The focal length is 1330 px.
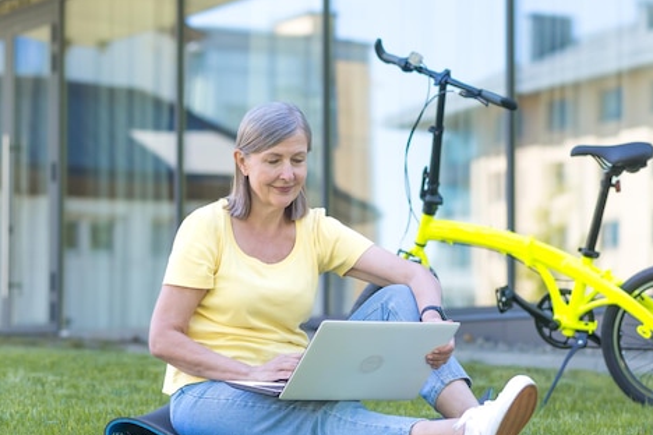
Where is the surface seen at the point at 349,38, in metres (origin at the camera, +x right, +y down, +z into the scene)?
(0.16, -1.21, 8.94)

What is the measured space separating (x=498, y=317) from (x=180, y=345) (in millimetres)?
4778

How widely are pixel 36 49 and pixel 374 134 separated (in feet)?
14.4

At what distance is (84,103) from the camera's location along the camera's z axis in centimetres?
1141

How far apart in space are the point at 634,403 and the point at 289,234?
1.75m

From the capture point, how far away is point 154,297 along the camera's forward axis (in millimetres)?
10777

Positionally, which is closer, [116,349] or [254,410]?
[254,410]

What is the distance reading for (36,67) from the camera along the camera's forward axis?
39.0ft

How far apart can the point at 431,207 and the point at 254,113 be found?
173 cm

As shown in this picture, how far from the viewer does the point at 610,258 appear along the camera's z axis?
24.2ft

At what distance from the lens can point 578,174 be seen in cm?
766

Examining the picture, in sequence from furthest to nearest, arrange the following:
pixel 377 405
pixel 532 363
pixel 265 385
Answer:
pixel 532 363 > pixel 377 405 > pixel 265 385

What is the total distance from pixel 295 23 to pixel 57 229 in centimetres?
342

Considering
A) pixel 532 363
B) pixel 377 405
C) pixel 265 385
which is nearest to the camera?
pixel 265 385

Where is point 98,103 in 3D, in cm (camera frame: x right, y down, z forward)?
(-195, -97, 1129)

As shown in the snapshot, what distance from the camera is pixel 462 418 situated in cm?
292

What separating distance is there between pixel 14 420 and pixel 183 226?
104 centimetres

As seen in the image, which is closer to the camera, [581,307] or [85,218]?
[581,307]

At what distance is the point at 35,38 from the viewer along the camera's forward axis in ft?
39.0

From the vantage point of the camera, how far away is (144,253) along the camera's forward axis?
35.6ft

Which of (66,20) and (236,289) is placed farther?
(66,20)

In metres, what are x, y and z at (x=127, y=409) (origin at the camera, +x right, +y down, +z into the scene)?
(-0.65, 0.63, 4.33)

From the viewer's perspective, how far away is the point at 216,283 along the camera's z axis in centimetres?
325
